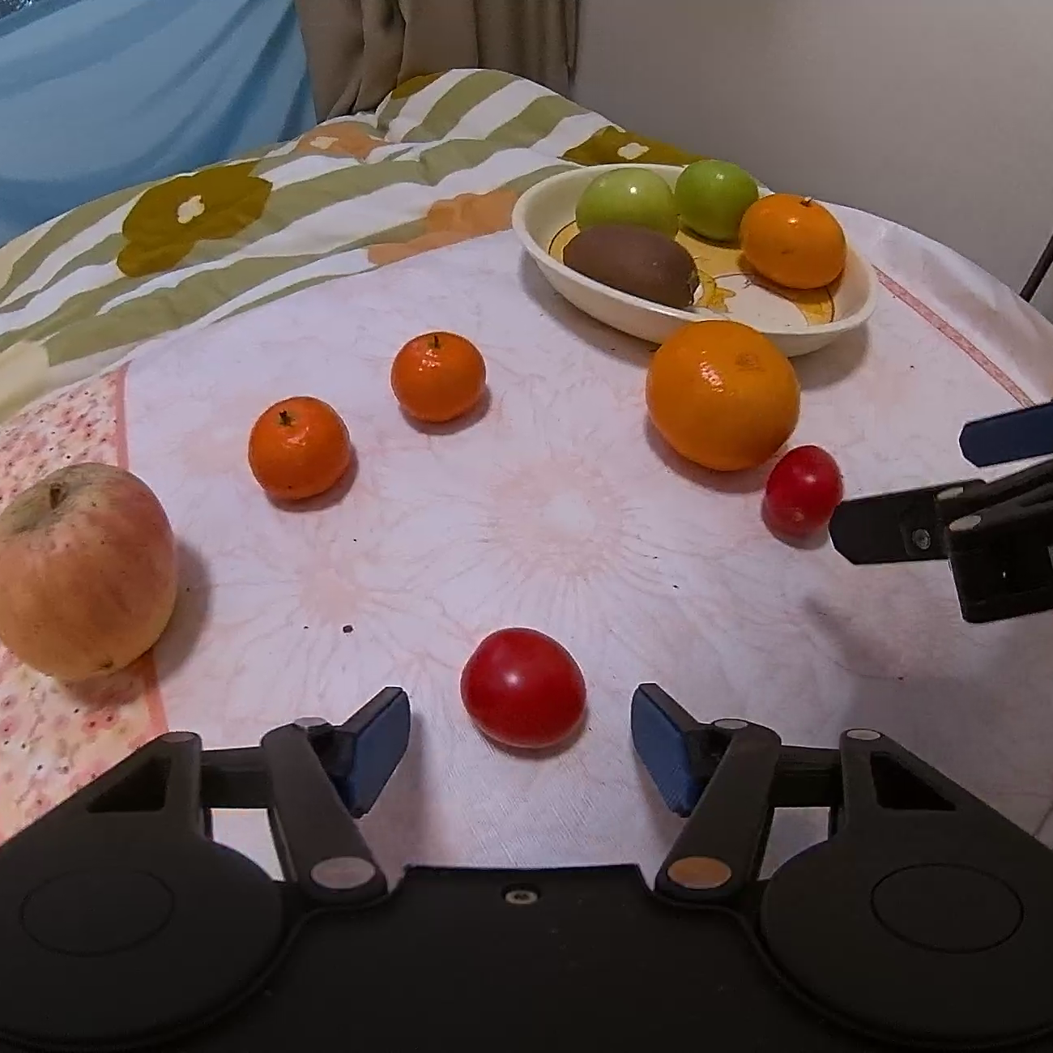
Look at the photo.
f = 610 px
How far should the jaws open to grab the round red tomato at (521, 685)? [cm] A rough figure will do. 3 cm
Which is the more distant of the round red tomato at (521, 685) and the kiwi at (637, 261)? the kiwi
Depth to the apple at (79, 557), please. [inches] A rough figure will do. 5 in
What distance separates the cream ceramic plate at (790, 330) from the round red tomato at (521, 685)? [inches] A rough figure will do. 7 in
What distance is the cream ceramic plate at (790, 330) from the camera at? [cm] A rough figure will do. 22 cm
